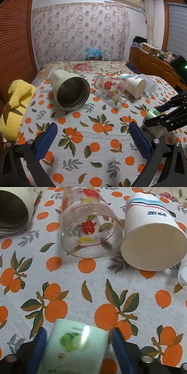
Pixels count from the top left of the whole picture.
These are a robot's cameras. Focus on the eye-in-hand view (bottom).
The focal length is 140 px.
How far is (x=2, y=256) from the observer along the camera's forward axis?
18.8cm

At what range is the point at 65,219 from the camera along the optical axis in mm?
135

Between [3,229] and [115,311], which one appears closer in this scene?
[115,311]

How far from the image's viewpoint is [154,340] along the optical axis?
0.131 m

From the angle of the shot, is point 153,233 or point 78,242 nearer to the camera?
point 153,233

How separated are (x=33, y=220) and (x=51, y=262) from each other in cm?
10.3

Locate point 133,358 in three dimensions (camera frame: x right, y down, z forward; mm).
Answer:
(25, 47, 77)

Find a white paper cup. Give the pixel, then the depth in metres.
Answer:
(152,233), 0.117 metres

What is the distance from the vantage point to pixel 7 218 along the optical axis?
0.684 ft

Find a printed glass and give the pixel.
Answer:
(89,221)

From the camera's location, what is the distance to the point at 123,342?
0.094m

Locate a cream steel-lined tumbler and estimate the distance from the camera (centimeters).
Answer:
(10,205), 20.4 centimeters

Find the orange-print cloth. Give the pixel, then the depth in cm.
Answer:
(56,287), 16.2 cm

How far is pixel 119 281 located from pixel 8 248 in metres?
0.172

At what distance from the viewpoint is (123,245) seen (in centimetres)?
13.6

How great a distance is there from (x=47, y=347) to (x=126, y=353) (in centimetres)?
5.6

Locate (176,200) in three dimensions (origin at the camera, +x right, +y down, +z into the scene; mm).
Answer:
(497, -478, 646)

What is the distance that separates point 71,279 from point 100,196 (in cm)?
10.7

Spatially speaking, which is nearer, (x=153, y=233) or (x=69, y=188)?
(x=153, y=233)

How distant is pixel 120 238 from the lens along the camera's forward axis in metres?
0.182

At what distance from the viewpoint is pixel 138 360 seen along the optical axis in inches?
2.91
